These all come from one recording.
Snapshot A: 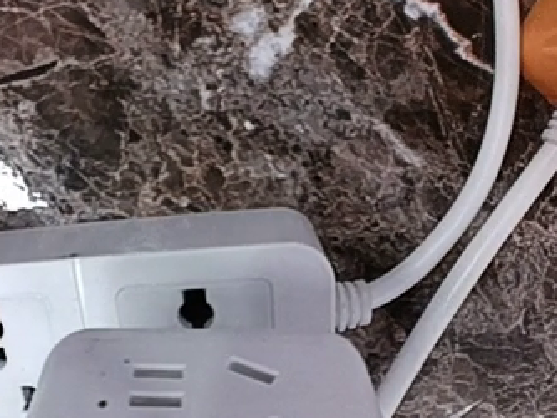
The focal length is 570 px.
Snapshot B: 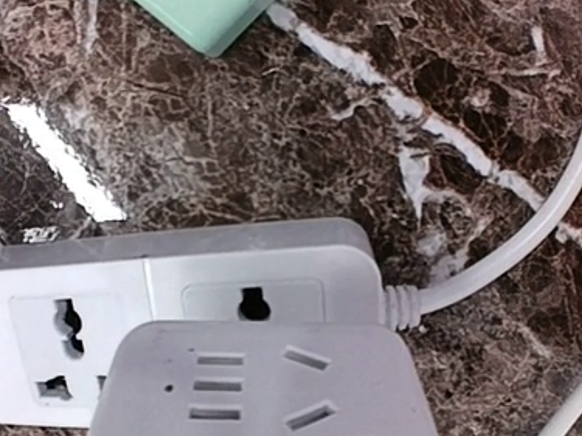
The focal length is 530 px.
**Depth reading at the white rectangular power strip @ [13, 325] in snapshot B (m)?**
The white rectangular power strip @ [13, 325] in snapshot B sits about 0.127 m away.

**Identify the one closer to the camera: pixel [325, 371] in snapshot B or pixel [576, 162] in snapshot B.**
Pixel [325, 371] in snapshot B is closest.

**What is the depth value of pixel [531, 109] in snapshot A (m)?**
0.151 m.

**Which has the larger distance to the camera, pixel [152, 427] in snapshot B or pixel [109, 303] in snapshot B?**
Pixel [109, 303] in snapshot B is the farther one.

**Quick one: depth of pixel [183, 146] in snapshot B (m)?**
Roughly 0.149 m.

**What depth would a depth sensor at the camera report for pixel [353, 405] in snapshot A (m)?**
That's 0.081 m.

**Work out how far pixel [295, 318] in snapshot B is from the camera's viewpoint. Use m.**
It's 0.126 m away.

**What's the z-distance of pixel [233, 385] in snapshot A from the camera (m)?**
Estimated at 0.082 m.

